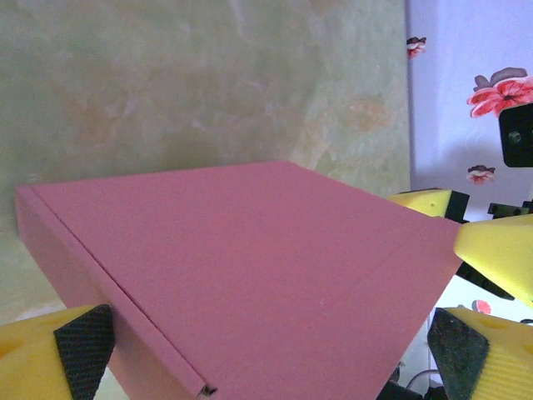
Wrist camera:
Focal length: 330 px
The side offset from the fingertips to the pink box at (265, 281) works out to 2 millimetres left.
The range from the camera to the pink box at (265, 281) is 112 millimetres.
